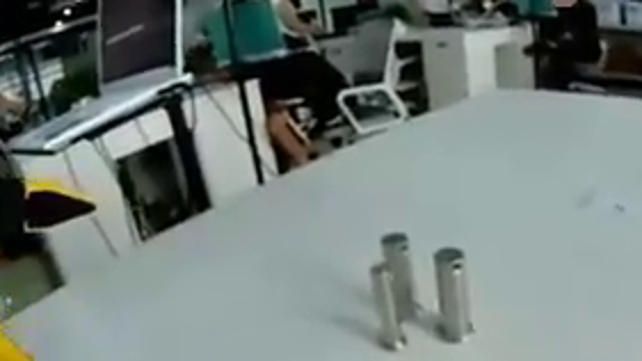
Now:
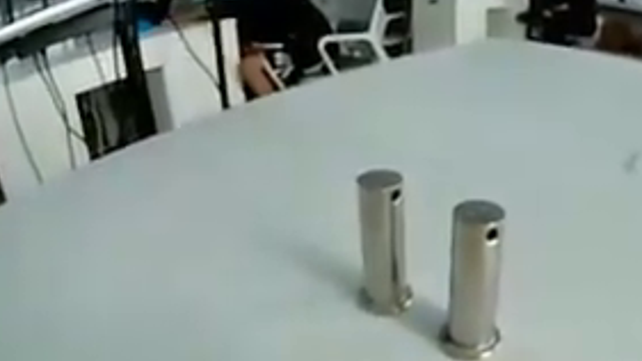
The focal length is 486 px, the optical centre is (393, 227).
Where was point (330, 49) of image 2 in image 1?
[348, 101]
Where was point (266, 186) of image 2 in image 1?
[315, 243]
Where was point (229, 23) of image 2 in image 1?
[253, 84]
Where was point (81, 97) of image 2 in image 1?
[122, 161]
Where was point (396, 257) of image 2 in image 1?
[406, 284]
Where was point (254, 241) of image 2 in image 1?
[314, 282]
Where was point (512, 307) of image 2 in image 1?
[481, 310]
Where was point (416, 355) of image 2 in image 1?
[421, 341]
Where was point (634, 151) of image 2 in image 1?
[590, 192]
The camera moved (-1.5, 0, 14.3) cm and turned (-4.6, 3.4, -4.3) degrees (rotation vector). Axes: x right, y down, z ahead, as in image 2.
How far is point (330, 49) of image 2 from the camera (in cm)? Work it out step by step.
Same point in image 1: (348, 101)
Lens distortion: too large to triangulate
Depth ≈ 225.8 cm
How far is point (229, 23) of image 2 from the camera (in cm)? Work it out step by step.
Same point in image 1: (253, 84)
Lens distortion: too large to triangulate
Depth ≈ 185.3 cm
